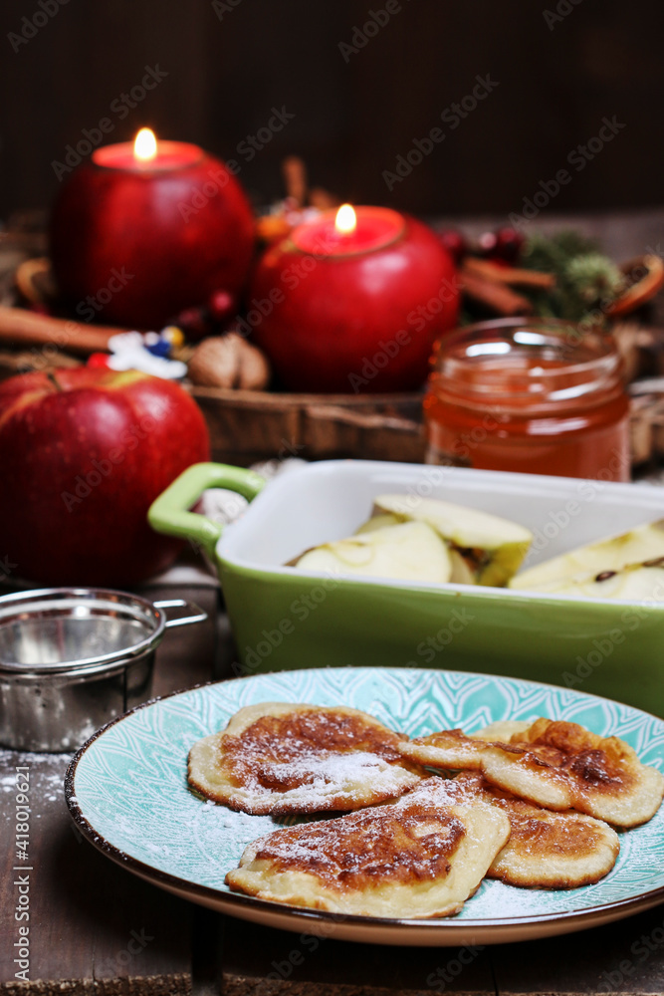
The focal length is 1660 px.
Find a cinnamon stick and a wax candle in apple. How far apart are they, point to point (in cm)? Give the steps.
Cinnamon stick: pixel (509, 274), depth ≈ 81.1 cm
Wax candle in apple: pixel (353, 302), depth ≈ 70.6 cm
Offset across the image ≈ 8.2 cm
Depth offset = 81.1 - 70.6 = 10.5 cm
Straight-line distance = √(offset across the image² + depth offset²) = √(8.2² + 10.5²) = 13.3 cm
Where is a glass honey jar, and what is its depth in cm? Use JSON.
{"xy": [530, 399], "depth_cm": 62.3}
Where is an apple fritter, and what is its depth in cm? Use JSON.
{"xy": [379, 859], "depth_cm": 44.5}
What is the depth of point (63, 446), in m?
0.605
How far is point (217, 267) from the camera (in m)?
0.755
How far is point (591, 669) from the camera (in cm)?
52.7
